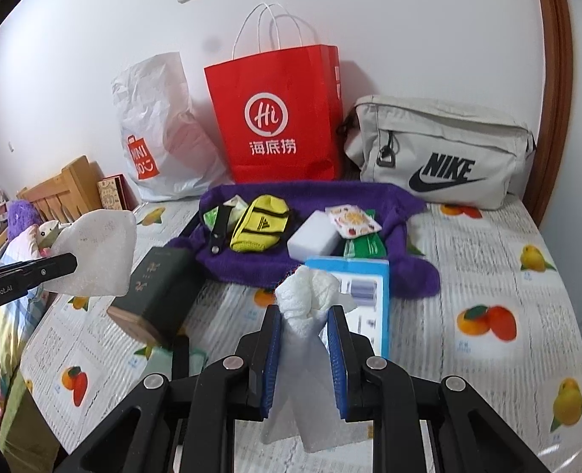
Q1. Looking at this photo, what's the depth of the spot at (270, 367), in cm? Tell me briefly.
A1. The depth is 7.5 cm.

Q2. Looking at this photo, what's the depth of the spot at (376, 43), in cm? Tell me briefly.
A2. The depth is 39.5 cm.

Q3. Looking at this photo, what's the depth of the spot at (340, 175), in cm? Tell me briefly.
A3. The depth is 49.8 cm.

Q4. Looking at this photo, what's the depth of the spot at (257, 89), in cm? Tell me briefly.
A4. The depth is 40.9 cm.

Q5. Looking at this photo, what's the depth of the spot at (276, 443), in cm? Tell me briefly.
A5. The depth is 17.9 cm.

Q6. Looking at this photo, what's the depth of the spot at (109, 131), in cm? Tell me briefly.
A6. The depth is 70.0 cm.

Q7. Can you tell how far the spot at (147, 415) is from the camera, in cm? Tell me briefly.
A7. I'd estimate 4.8 cm.

